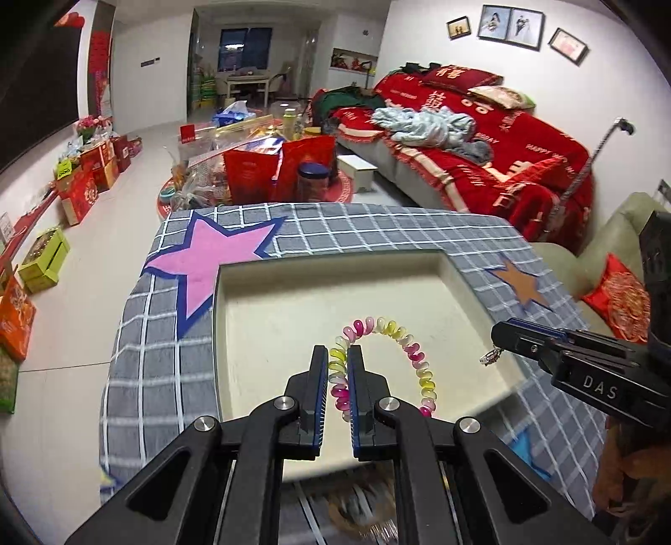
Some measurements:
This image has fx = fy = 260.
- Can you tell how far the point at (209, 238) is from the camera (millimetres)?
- 336 mm
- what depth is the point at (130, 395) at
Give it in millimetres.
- 167 mm
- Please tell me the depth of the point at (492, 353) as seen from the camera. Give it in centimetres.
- 17.3 cm
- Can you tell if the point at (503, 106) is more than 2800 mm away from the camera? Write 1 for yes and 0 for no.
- 0
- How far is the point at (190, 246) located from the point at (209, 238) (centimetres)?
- 3.1 cm
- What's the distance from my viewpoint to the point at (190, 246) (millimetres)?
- 316 mm
